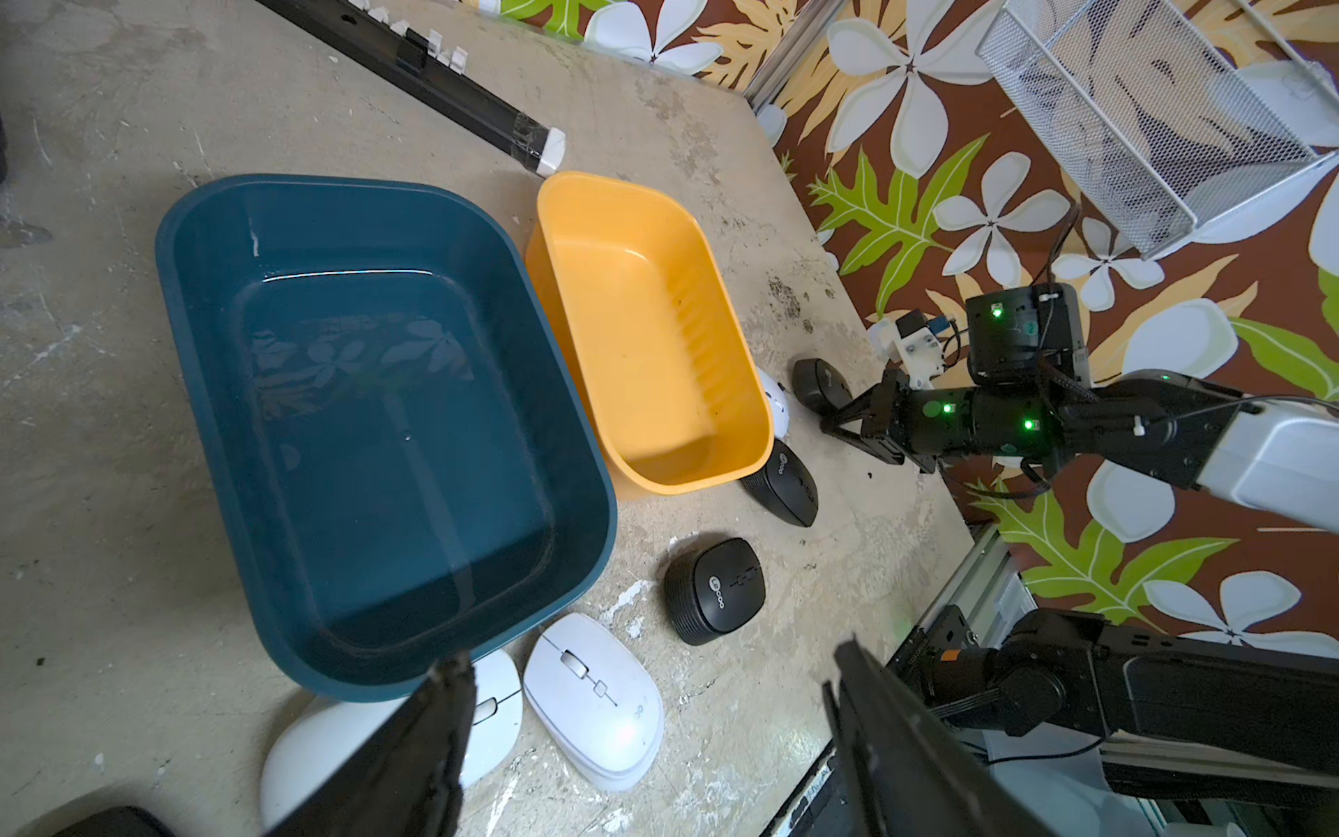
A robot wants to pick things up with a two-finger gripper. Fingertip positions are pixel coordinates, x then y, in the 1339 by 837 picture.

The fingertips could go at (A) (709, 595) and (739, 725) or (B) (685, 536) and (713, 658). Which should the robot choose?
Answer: B

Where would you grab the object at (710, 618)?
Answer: [[698, 534], [729, 645]]

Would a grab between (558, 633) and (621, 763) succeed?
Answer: No

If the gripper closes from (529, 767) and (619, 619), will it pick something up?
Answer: Yes

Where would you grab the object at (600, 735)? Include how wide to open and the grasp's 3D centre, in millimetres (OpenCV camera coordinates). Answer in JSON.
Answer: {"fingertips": [[543, 769], [628, 638]], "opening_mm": 81, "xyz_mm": [-46, 162, 283]}

